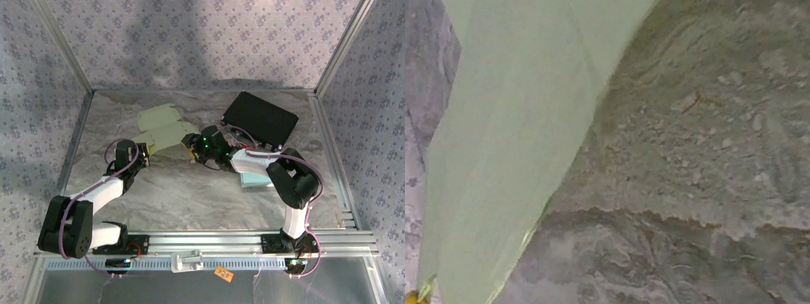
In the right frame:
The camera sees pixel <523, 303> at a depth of 39 centimeters.
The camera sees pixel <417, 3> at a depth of 46 centimeters.
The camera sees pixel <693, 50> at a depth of 19 centimeters.
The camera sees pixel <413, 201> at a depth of 60 centimeters.
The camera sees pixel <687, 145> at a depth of 20 centimeters.
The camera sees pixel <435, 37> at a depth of 44 centimeters.
